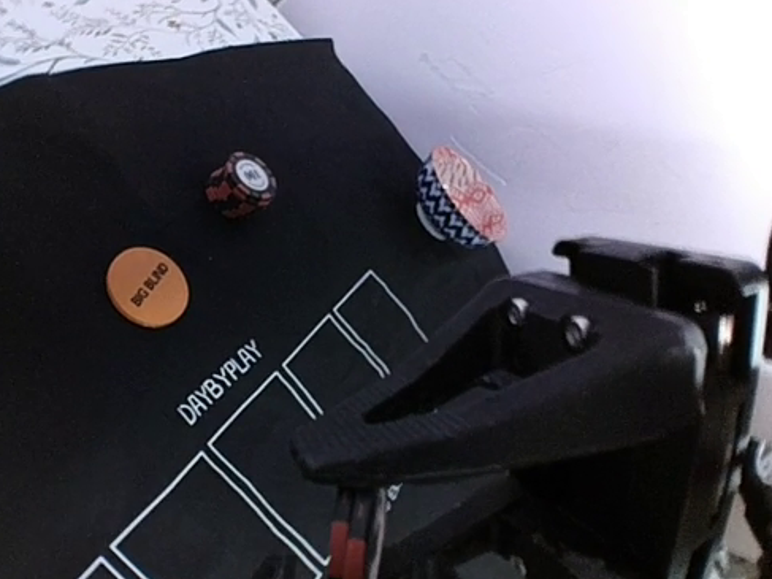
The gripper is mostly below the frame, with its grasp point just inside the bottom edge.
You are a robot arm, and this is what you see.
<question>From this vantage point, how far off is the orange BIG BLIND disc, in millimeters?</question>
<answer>283 mm</answer>
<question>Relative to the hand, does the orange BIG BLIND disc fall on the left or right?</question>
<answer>left</answer>
